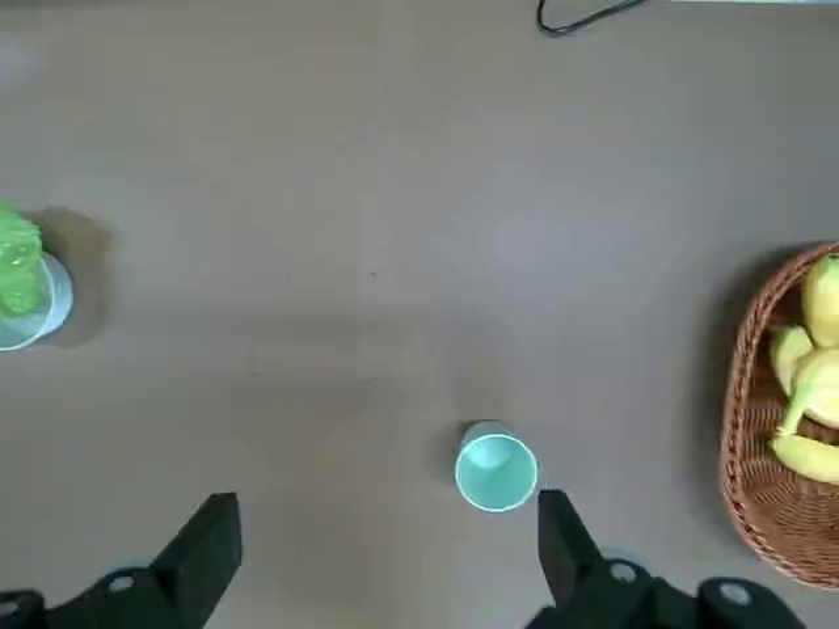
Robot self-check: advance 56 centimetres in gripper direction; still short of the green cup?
No
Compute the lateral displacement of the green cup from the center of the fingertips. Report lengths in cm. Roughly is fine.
8 to the right
